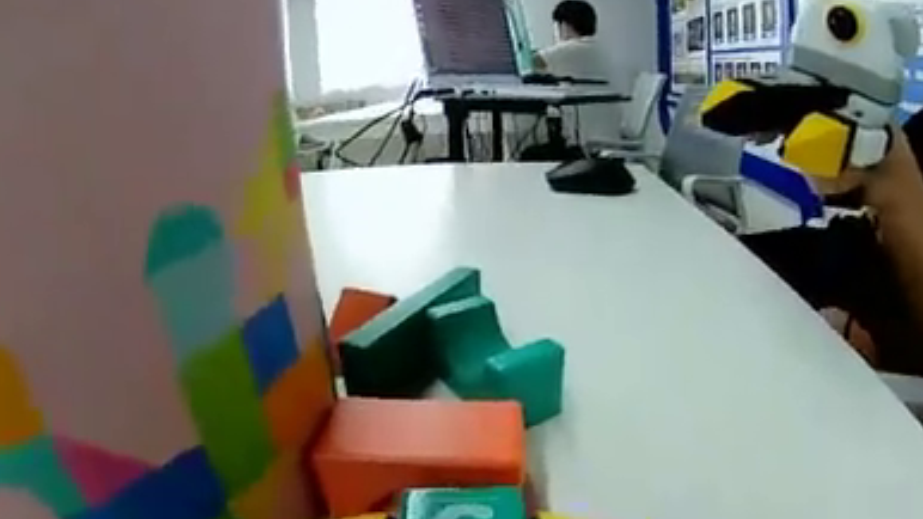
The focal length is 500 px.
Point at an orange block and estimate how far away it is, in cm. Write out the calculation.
Location: (381, 448)
Edge pixels: (314, 463), (521, 427)
Span in the image = sqrt((521 - 314)^2 + (463 - 427)^2) = 210 px
Actual span: about 6.1 cm
Depth = focal length * actual span / span in the image = 500 * 6.1 / 210 = 14.5 cm
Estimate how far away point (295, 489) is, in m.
0.131
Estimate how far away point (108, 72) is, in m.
0.066
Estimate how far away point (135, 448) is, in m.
0.086
